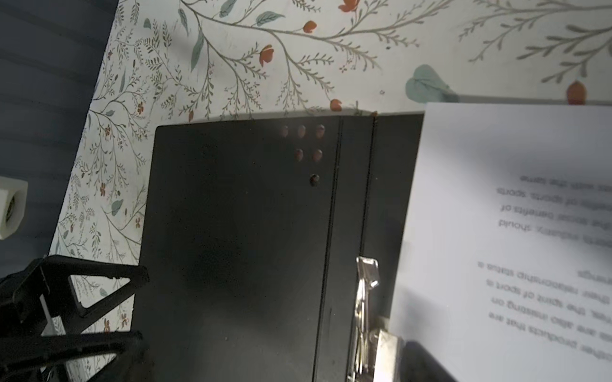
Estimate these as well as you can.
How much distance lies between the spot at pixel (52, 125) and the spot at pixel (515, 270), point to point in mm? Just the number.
613
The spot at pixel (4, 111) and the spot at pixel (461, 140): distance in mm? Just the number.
587
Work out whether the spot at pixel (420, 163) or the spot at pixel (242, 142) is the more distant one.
spot at pixel (242, 142)
